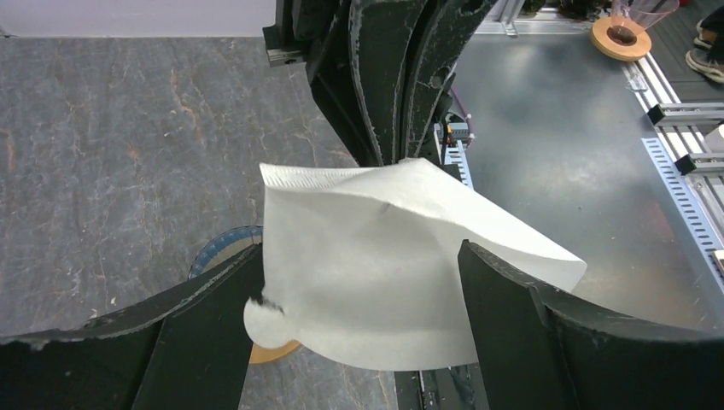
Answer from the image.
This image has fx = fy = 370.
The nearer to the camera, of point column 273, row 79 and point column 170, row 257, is point column 170, row 257.
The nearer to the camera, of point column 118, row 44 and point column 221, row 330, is point column 221, row 330.
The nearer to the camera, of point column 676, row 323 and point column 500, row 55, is point column 676, row 323.
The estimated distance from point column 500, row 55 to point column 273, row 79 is 18 inches.
